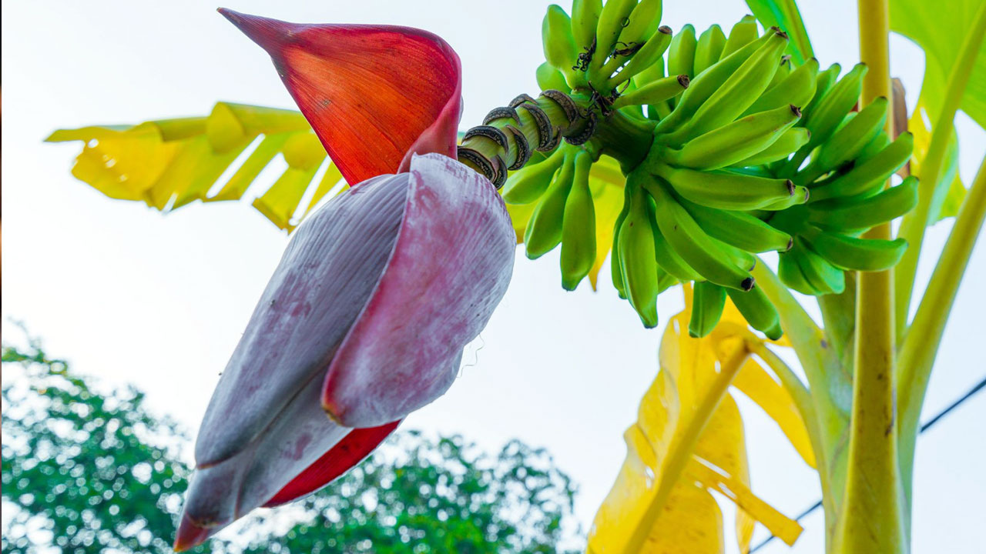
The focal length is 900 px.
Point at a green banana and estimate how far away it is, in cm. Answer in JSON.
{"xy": [725, 188], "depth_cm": 64.4}
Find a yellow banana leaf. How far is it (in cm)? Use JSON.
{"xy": [204, 158], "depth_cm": 126.4}
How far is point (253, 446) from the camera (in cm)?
40.8
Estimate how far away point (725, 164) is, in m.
0.648
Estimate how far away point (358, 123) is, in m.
0.535
